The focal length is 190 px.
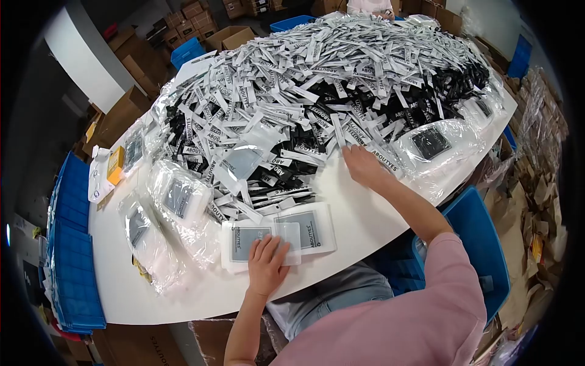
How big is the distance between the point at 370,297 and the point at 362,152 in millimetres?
378

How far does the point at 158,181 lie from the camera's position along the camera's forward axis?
0.51 m

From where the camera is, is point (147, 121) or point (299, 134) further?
point (147, 121)

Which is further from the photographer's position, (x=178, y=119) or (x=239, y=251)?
(x=178, y=119)

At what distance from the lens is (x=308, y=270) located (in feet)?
1.31

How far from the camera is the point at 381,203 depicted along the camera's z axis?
434 mm

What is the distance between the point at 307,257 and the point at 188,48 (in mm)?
2619

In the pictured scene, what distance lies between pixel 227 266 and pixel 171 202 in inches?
9.25

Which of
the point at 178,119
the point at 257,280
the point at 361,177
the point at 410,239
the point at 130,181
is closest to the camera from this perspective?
the point at 257,280

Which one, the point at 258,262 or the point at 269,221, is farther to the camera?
the point at 269,221

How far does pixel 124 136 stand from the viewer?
758 millimetres

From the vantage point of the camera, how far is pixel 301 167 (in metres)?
0.50

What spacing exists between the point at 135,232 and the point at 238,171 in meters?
0.37

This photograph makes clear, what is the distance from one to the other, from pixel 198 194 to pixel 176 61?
7.430 feet

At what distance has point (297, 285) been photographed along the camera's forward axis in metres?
0.39

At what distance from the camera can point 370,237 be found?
0.41m

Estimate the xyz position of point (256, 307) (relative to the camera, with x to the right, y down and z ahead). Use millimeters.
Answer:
(-74, 278, 344)

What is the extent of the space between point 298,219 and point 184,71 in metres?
0.86

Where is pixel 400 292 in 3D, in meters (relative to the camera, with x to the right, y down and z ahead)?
(0.516, 0.513, 0.645)

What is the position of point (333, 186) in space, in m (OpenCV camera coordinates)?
(0.115, 0.011, 0.483)

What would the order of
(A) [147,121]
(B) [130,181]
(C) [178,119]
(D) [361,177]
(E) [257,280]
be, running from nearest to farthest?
(E) [257,280] < (D) [361,177] < (C) [178,119] < (B) [130,181] < (A) [147,121]

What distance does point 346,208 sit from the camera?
1.475 ft

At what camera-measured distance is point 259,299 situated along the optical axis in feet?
1.16
